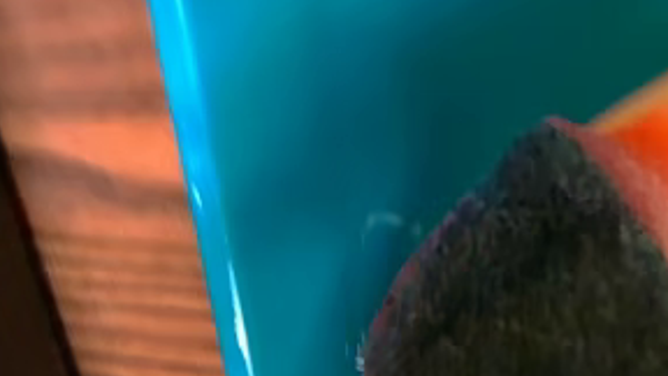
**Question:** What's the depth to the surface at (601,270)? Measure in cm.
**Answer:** It's about 6.5cm away.

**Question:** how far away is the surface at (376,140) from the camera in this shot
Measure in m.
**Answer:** I'd estimate 0.105m.

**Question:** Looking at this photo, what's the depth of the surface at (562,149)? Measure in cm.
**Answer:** The surface at (562,149) sits about 7.2cm away.

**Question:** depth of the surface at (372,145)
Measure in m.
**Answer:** Roughly 0.106m from the viewpoint.

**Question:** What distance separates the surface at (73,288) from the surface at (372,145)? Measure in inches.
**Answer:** Approximately 2.5in.

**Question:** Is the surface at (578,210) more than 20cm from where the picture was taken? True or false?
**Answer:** False

